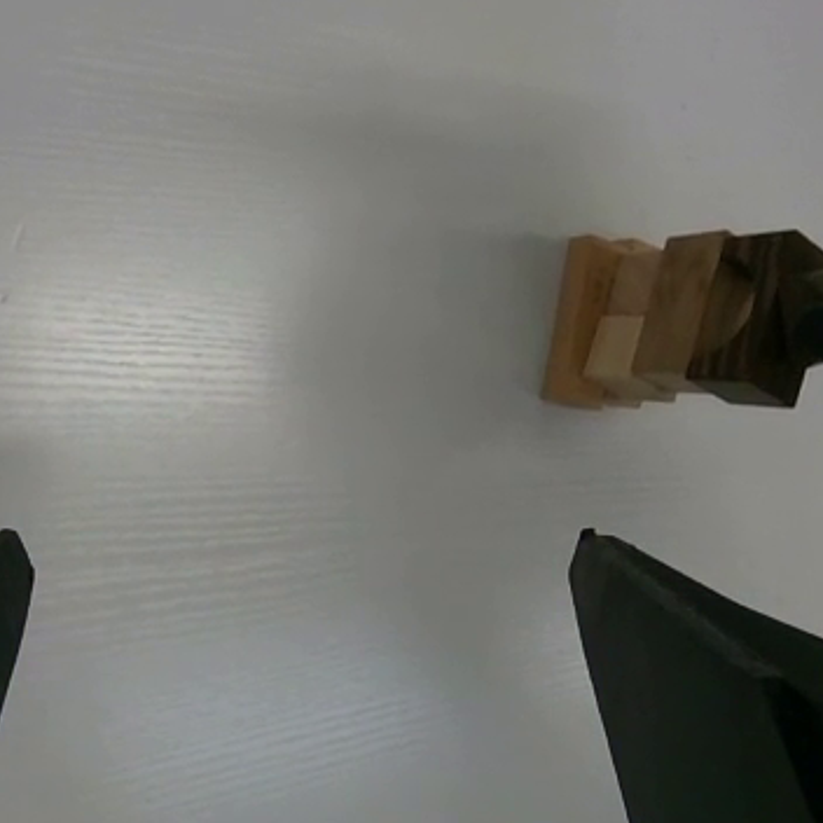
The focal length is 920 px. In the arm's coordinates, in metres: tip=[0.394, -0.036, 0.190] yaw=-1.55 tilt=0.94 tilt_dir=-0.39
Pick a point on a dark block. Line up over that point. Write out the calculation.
Dark block: at (761, 309)
Where the gripper would land: (54, 478)
Offset right in the image ≈ 0.235 m
Offset up in the image ≈ 0.057 m
Image right, in the arm's axes = (cos(yaw), sin(yaw)) = (cos(-1.55), sin(-1.55)) = (0.021, -1.000)
Image up, in the arm's axes = (-sin(yaw), cos(yaw)) = (1.000, 0.021)
Move = offset right × image right + offset up × image up = 0.235 × (0.021, -1.000) + 0.057 × (1.000, 0.021) = (0.062, -0.234) m
Goal = tip + move = (0.394, -0.036) + (0.062, -0.234) = (0.456, -0.270) m
Distance to move = √(0.062² + (-0.234)²) = 0.242 m
Already lined up (within 0.02 m)? 0.242 ≥ 0.02, so no
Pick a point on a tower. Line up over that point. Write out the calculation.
Tower: at (620, 321)
Where the gripper would land: (54, 478)
Offset right in the image ≈ 0.233 m
Offset up in the image ≈ 0.058 m
Image right, in the arm's axes = (cos(yaw), sin(yaw)) = (cos(-1.55), sin(-1.55)) = (0.021, -1.000)
Image up, in the arm's axes = (-sin(yaw), cos(yaw)) = (1.000, 0.021)
Move = offset right × image right + offset up × image up = 0.233 × (0.021, -1.000) + 0.058 × (1.000, 0.021) = (0.063, -0.232) m
Goal = tip + move = (0.394, -0.036) + (0.063, -0.232) = (0.457, -0.268) m
Distance to move = √(0.063² + (-0.232)²) = 0.240 m
Already lined up (within 0.02 m)? 0.240 ≥ 0.02, so no
